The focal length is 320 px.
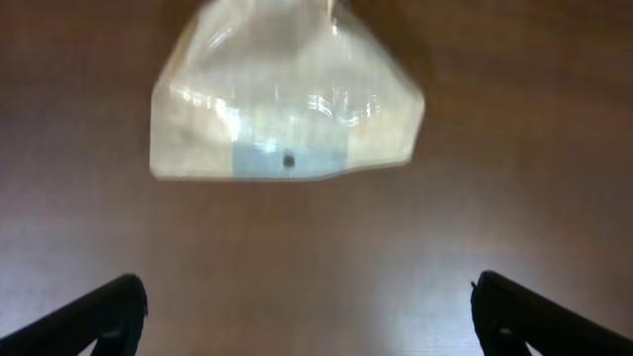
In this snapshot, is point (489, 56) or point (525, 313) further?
point (489, 56)

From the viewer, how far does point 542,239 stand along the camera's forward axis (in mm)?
229

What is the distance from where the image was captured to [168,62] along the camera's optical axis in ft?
0.607

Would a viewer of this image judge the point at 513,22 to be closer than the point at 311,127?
No

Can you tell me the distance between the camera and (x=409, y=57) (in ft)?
0.683

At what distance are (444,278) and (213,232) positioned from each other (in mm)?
156

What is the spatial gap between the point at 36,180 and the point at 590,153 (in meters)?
0.363

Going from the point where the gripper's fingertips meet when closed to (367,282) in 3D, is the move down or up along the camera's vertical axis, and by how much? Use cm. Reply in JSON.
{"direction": "down", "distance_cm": 3.4}

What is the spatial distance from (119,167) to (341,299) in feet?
0.517

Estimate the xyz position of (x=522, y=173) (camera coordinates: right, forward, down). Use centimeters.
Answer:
(14.5, 22.4, -0.4)

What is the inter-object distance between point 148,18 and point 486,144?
227 mm

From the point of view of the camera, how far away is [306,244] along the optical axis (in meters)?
0.204

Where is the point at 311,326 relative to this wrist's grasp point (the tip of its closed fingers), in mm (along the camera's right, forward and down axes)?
(-3, 111, 62)

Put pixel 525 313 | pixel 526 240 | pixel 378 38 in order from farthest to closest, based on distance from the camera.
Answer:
pixel 526 240, pixel 378 38, pixel 525 313

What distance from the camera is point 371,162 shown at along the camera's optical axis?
0.207 metres

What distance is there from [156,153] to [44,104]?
0.072 m

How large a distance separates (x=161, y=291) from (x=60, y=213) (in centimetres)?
7.2

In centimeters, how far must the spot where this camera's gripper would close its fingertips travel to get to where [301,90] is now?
11.1

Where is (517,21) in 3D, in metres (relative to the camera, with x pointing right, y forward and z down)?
(0.138, 0.218, -0.108)

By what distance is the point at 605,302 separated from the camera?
0.785ft

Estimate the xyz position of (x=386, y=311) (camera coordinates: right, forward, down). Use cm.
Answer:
(4.6, 21.4, 8.8)

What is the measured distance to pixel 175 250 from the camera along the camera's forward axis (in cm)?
19.2

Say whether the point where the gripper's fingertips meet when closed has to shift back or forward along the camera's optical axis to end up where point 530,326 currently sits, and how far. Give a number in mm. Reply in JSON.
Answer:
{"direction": "back", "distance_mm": 23}

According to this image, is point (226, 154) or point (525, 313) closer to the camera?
point (525, 313)

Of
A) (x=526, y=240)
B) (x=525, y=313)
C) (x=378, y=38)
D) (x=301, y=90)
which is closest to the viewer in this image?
(x=525, y=313)

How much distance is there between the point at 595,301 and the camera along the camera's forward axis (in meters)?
0.238

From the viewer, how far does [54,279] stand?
18.3 centimetres
